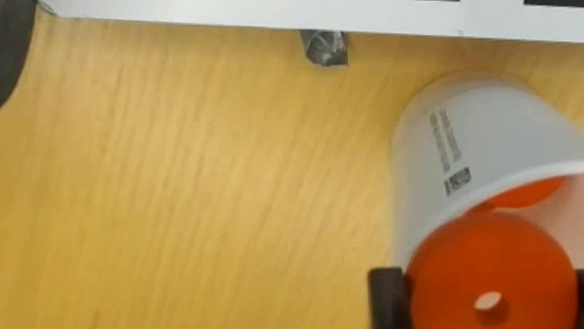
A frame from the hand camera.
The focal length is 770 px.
The segment joining the orange disc located at (492, 251) and the surface at (221, 73) has a length of 6 in.
The distance from the camera to the orange disc located at (492, 251) comes out to 6 in.
The camera sees the surface at (221, 73) at a depth of 11 in.
The surface at (227, 244) sits 12 in from the camera.
Along the camera's viewing axis, the surface at (0, 323) is 13 in out.
In the depth comparison of the surface at (483, 94) and the surface at (355, 90), the closer one is the surface at (483, 94).
